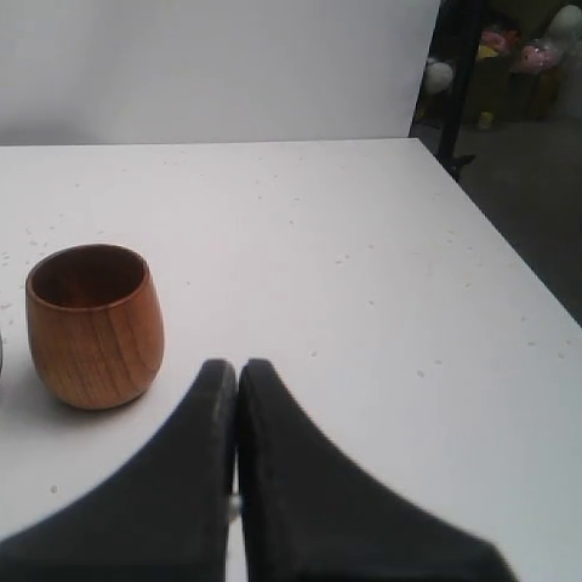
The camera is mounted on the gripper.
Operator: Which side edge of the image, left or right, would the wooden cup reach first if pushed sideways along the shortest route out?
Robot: left
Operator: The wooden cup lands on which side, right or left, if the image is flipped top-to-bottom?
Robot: left
